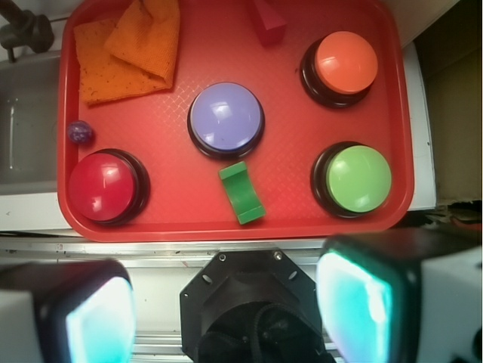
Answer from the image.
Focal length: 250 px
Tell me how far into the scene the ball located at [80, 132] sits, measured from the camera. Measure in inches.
Somewhere near 10.5 in.
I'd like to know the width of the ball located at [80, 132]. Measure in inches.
The ball located at [80, 132]: about 1.1 in.
